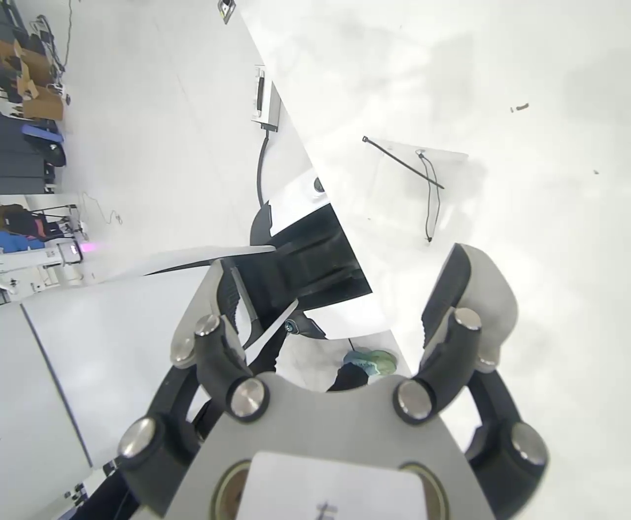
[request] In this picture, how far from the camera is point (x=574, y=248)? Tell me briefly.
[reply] In this image, the depth of point (x=574, y=248) is roughly 18.7 cm.
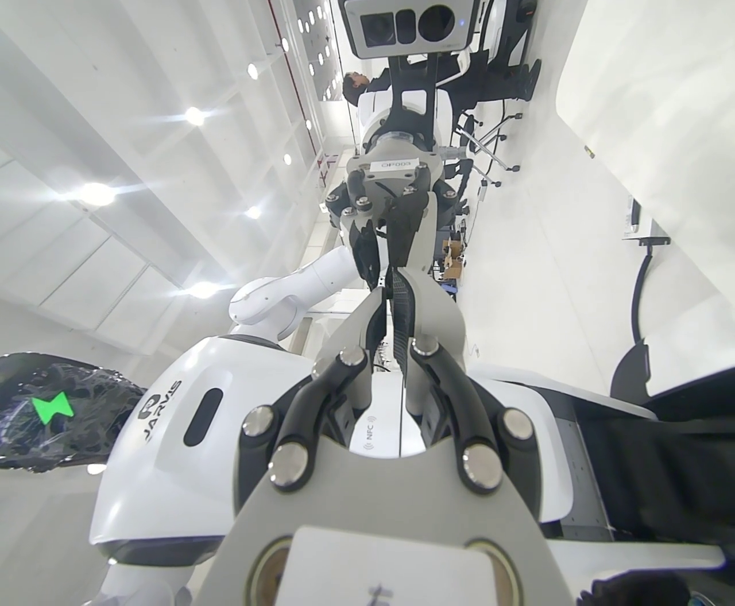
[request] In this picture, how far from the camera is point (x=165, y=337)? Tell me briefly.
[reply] In this image, the depth of point (x=165, y=337) is roughly 376.4 cm.
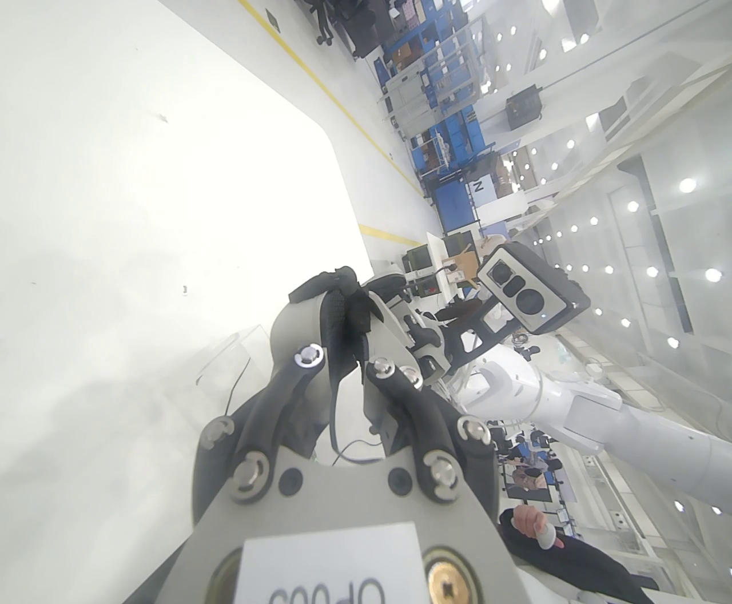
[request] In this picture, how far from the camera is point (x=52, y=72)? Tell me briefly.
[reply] In this image, the depth of point (x=52, y=72) is roughly 22.1 cm.
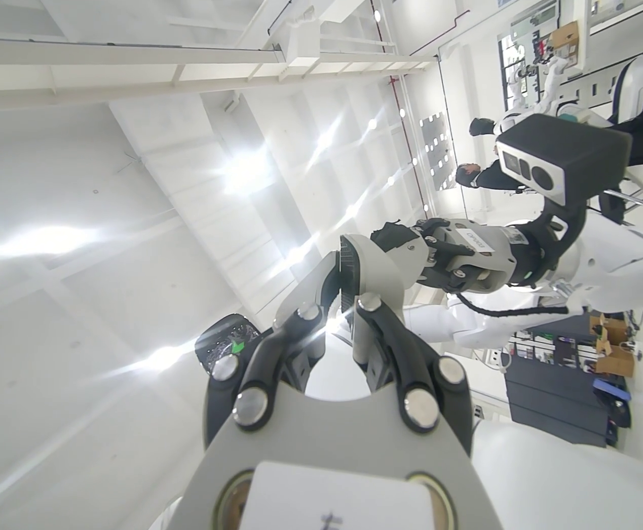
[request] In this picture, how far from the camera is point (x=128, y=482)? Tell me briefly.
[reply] In this image, the depth of point (x=128, y=482) is roughly 453.0 cm.
